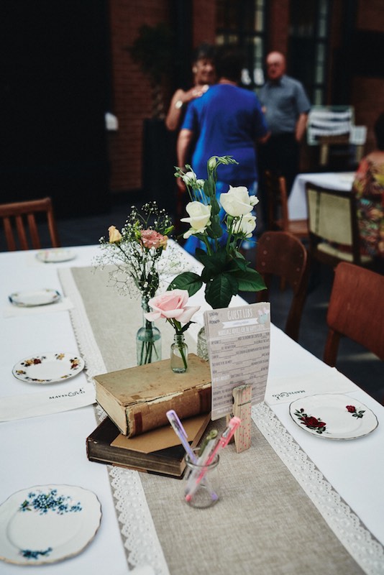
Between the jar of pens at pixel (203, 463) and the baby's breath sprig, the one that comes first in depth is the jar of pens.
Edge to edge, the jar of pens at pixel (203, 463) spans 0.05 meters.
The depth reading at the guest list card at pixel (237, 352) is 1.47 meters.
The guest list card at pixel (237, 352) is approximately 0.11 meters in width.
